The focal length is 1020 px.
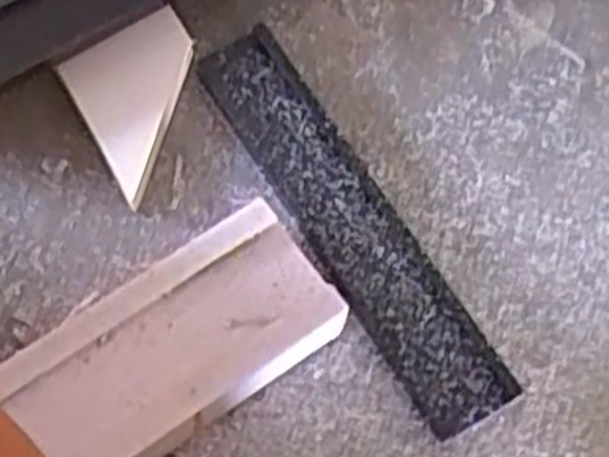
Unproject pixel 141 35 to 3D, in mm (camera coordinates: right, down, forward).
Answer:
(-92, -110, 575)

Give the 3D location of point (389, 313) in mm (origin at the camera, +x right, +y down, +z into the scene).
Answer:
(43, 44, 526)

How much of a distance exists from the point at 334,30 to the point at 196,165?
11.6 cm

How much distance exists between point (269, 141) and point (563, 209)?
164 mm

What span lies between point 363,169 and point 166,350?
0.14 meters

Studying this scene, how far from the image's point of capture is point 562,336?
0.54 m

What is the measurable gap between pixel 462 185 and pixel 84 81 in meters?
0.22

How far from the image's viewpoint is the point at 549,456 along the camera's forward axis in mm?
522

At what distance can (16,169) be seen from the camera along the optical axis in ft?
1.83

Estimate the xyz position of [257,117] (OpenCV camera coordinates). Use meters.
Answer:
(-0.026, -0.061, 0.565)

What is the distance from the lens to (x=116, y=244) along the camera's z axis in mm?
549

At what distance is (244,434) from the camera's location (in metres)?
0.52

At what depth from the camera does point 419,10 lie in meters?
0.61

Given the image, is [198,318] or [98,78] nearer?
[198,318]

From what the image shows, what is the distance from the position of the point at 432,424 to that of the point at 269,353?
9.4 cm

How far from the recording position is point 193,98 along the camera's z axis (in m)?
0.58

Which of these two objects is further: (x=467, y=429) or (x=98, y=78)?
(x=98, y=78)

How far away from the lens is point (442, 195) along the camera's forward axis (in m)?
0.57

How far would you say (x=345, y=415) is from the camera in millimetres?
525

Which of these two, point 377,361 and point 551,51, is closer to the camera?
point 377,361

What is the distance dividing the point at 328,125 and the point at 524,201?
0.12m
